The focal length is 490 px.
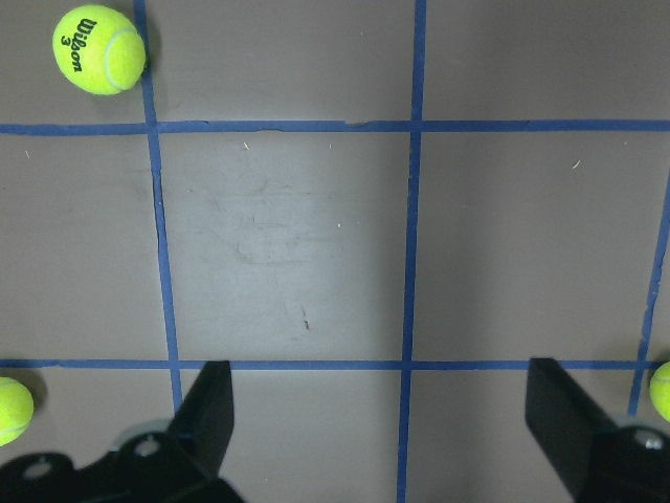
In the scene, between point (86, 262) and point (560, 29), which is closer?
point (560, 29)

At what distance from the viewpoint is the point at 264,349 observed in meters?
0.51

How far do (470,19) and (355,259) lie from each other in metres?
0.24

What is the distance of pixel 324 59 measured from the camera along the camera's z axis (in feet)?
1.42

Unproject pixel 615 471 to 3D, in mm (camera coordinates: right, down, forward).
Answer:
(49, 40, 88)

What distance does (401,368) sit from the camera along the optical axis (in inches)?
20.24

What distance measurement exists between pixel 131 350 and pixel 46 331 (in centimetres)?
8.9

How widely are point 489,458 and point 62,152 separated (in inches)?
21.26

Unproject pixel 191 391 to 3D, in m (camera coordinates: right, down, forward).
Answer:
(-0.038, 0.036, 0.123)

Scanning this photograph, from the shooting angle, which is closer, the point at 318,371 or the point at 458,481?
the point at 318,371

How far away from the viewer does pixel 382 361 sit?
51.2 cm

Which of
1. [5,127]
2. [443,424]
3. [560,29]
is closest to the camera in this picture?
[560,29]

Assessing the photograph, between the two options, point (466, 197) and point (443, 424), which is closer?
point (466, 197)

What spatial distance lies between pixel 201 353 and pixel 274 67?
0.29 metres

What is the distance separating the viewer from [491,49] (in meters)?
0.43

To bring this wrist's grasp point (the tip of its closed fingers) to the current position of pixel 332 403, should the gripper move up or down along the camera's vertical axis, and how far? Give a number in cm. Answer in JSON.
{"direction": "down", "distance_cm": 12.7}

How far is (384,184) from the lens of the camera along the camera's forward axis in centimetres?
46.1

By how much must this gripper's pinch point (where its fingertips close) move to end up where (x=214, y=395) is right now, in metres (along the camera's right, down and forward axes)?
(-0.044, -0.002, -0.035)

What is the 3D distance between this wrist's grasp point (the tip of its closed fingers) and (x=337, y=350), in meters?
0.36

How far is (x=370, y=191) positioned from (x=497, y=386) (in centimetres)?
24.9

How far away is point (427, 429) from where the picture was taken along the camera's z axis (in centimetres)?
53.4

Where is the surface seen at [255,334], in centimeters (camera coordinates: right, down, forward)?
(-9.0, 8.8, 50.5)

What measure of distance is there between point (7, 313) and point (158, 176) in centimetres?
22.1

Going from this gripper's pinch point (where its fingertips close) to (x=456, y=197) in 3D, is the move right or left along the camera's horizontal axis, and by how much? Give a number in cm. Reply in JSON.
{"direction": "right", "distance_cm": 9.6}

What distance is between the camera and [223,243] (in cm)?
47.9

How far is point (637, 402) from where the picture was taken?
0.52 metres

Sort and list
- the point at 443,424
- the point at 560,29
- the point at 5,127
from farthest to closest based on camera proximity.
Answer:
1. the point at 443,424
2. the point at 5,127
3. the point at 560,29
